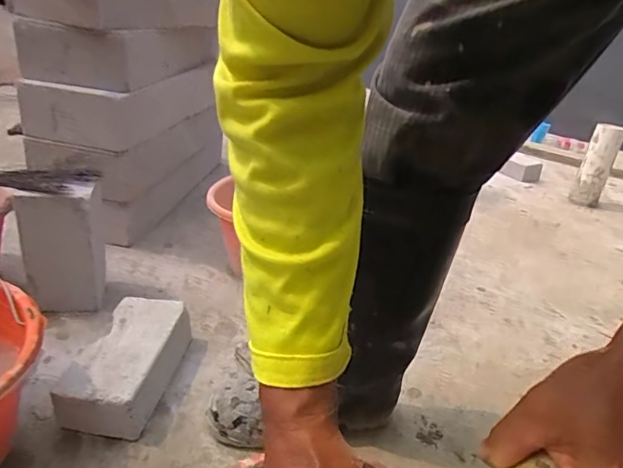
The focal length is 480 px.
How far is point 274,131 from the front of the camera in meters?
0.269

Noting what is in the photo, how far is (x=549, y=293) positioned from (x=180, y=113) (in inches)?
36.54

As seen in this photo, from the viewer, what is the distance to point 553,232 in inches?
57.13

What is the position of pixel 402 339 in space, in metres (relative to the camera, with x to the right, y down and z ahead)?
(0.102, 0.119, 0.541)

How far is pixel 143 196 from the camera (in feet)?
3.303

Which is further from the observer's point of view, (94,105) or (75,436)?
(94,105)

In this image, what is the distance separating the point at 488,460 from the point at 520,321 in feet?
2.303

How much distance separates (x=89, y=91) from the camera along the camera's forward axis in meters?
0.833

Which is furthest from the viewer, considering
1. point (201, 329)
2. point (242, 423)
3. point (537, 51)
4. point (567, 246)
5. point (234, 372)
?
point (567, 246)

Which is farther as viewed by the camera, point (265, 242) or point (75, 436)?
point (75, 436)

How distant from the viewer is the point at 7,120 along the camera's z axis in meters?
1.653

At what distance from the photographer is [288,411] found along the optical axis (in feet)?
0.946

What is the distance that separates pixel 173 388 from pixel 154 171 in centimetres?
53.4

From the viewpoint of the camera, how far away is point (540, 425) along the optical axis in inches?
9.84

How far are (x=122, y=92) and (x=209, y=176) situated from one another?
1.867 feet

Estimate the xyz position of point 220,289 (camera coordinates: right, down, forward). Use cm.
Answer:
(-16.4, 10.1, 87.1)

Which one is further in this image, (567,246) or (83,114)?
(567,246)

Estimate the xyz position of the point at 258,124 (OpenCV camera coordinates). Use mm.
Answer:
(-29, -61, 267)

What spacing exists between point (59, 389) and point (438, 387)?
0.517m

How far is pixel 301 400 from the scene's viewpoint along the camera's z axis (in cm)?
28.7

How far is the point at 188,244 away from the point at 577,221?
4.033 feet

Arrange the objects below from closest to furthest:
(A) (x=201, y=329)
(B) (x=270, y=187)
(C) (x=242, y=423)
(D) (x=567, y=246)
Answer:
1. (B) (x=270, y=187)
2. (C) (x=242, y=423)
3. (A) (x=201, y=329)
4. (D) (x=567, y=246)

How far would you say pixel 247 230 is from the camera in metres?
0.297
